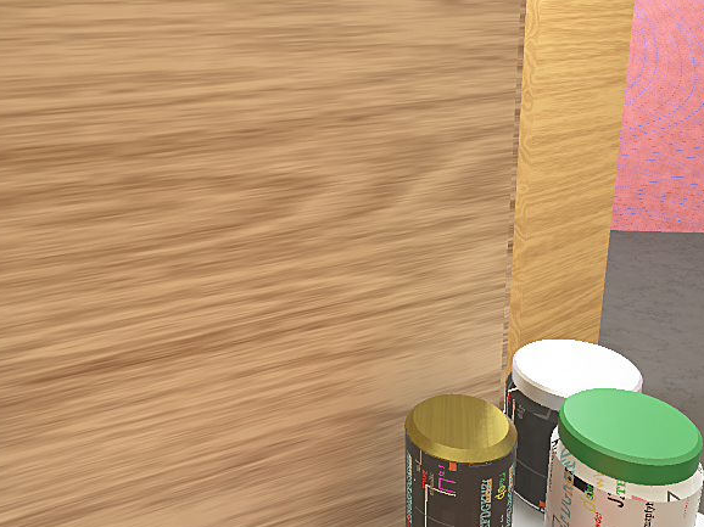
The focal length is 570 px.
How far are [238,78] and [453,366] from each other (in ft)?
0.724

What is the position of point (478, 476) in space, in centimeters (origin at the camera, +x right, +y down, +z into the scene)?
(5.6, 9.6, 27.1)

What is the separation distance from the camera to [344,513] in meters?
0.368

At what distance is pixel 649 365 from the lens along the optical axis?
6.475 ft

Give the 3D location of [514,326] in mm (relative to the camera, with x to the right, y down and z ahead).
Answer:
(402, 156, 1486)

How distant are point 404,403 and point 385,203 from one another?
0.423 ft

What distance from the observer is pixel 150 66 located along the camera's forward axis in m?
0.240

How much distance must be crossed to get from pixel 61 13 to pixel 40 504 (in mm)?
231

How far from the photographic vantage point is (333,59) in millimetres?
276

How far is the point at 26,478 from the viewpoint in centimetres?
27.0

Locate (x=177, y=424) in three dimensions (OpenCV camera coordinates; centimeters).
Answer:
(-9.2, 8.4, 29.8)

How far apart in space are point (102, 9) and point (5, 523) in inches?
9.71

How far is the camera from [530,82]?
1.280 m

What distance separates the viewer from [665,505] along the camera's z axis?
283 mm

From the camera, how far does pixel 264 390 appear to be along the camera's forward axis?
31.5cm

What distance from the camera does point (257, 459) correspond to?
0.327 meters
